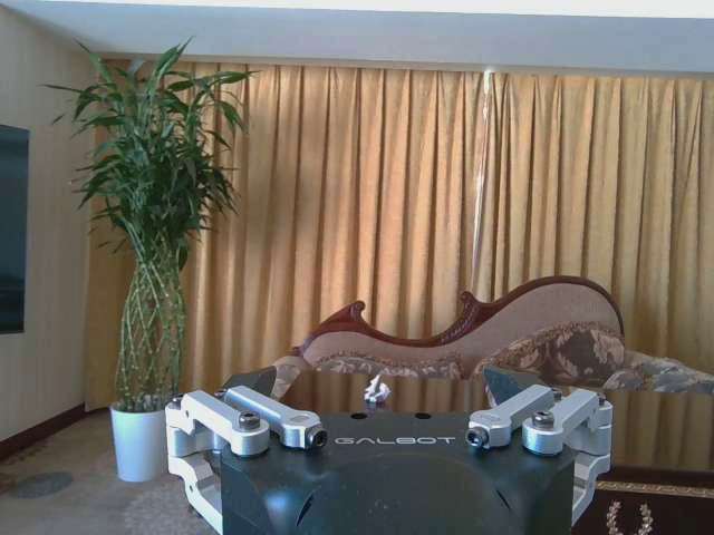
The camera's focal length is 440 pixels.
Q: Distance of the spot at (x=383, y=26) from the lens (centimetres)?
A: 218 cm
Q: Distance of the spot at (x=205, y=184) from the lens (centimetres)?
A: 219 cm
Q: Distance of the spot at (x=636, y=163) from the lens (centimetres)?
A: 279 cm
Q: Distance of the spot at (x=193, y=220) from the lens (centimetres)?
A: 208 cm
